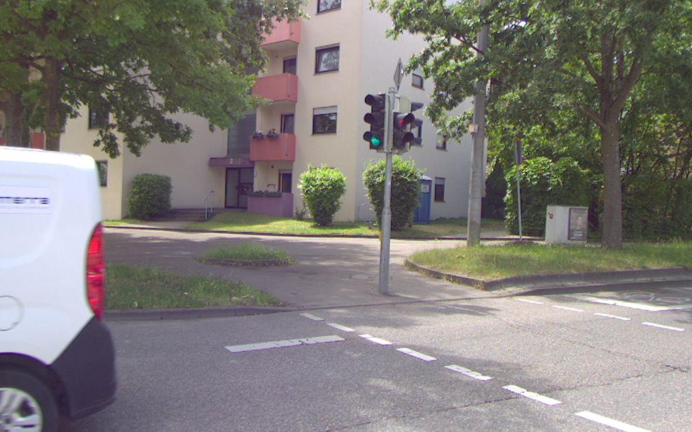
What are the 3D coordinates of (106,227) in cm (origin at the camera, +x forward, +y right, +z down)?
(322, -139, 6)

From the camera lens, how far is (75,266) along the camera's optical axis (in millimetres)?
3100

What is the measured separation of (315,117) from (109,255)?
2549cm

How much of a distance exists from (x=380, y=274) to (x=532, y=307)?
7.96 feet

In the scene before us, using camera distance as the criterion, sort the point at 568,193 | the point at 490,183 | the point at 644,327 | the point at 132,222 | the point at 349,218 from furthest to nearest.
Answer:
the point at 490,183 → the point at 349,218 → the point at 568,193 → the point at 644,327 → the point at 132,222

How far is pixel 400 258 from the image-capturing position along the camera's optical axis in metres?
13.6

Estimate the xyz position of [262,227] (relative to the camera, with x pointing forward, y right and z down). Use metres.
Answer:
(21.47, -3.18, 0.41)

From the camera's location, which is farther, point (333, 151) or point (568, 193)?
point (333, 151)

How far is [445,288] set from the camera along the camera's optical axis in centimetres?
1023

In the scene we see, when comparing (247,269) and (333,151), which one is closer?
(247,269)

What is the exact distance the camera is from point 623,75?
587 inches

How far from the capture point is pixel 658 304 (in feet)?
31.7

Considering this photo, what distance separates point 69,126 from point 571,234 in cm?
2342

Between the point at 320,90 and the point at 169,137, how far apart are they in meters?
17.1

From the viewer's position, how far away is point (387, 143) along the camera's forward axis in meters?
9.60

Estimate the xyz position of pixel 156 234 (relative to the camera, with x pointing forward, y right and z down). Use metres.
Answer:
(3.38, -1.14, 0.11)

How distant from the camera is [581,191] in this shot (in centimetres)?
2232

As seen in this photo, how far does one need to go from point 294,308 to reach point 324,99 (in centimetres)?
1933

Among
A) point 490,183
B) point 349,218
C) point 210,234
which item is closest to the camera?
point 210,234

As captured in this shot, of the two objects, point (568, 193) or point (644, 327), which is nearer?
point (644, 327)

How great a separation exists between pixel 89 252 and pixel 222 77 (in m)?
6.15

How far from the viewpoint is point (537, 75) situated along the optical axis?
12186 millimetres

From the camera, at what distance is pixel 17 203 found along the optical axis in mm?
2969
